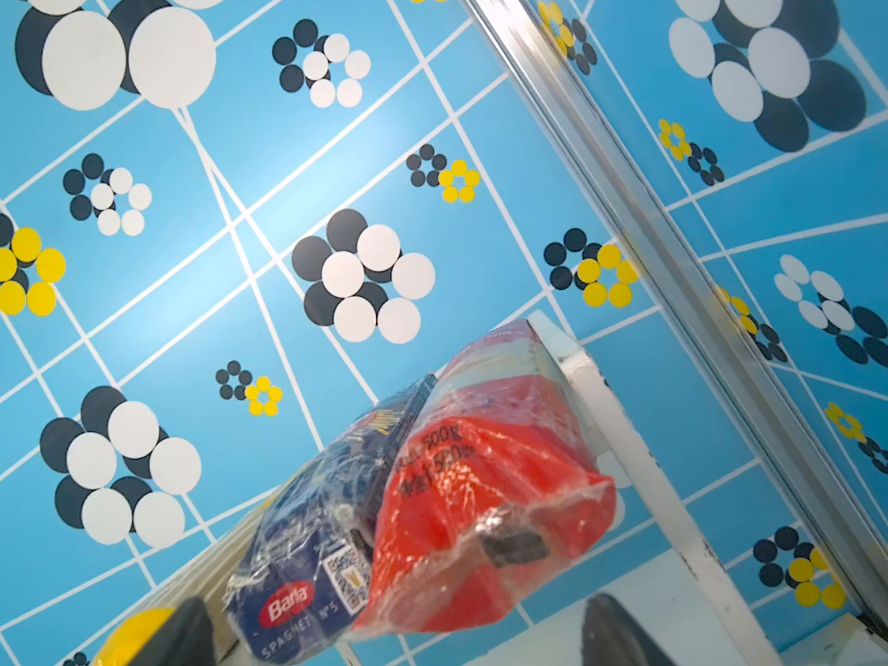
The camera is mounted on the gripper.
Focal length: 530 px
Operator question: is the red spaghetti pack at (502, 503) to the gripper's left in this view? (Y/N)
N

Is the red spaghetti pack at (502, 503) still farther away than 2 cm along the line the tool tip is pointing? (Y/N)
Y

